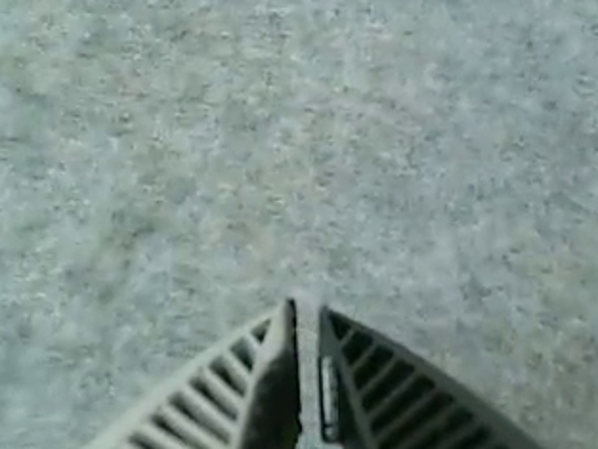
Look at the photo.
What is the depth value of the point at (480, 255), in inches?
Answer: 8.6 inches.
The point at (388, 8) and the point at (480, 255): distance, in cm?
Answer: 8.6 centimeters.
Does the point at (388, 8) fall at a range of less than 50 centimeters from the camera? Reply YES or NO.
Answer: YES.
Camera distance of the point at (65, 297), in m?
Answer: 0.205 meters.
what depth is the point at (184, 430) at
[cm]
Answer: 10.2 centimeters.
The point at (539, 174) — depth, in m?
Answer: 0.230 meters.
